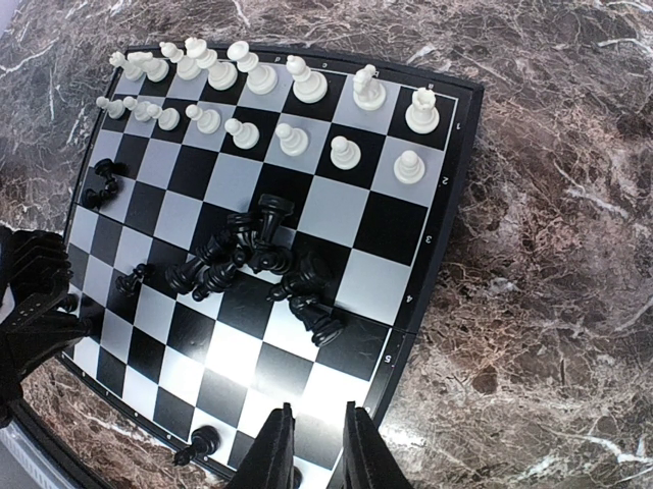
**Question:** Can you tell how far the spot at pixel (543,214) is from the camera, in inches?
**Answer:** 6.7

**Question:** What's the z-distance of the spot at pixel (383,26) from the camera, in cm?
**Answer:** 19.9

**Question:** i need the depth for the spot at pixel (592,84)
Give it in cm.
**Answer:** 16.2

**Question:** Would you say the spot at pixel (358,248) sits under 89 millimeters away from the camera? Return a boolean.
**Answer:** False

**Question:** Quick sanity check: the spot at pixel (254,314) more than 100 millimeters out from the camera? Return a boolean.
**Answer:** True

